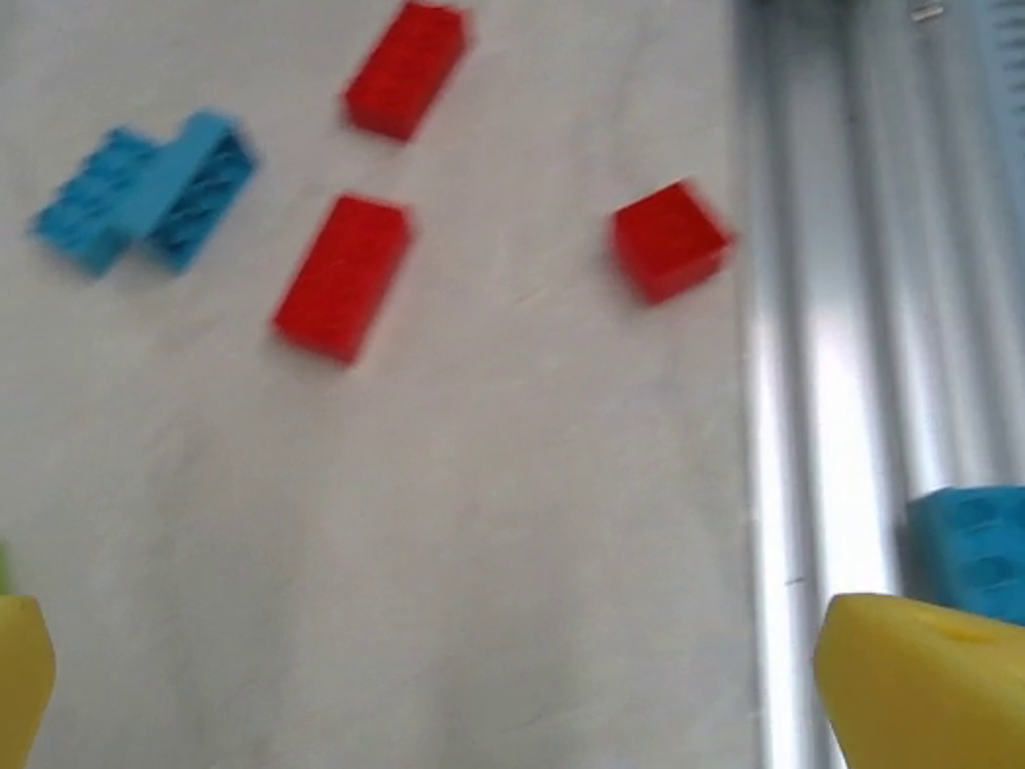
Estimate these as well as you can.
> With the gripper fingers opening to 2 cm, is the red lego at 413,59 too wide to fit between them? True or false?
true
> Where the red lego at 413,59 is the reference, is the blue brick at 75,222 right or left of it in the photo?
left
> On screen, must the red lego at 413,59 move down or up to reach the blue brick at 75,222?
down
